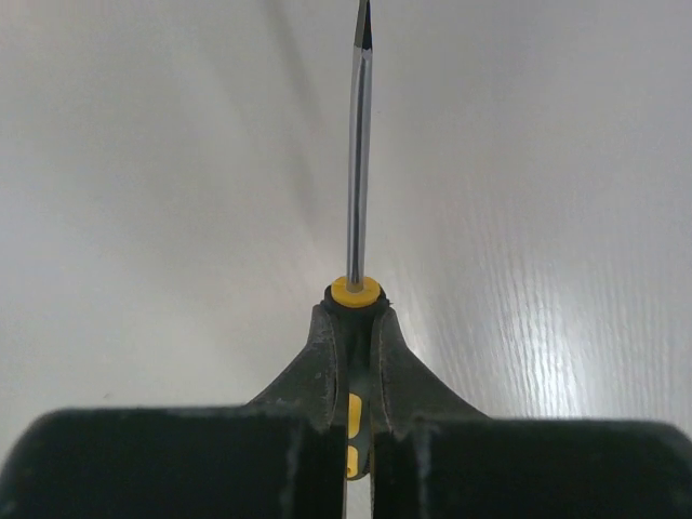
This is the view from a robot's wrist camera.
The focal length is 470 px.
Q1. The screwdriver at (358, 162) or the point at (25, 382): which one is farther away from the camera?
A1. the point at (25, 382)

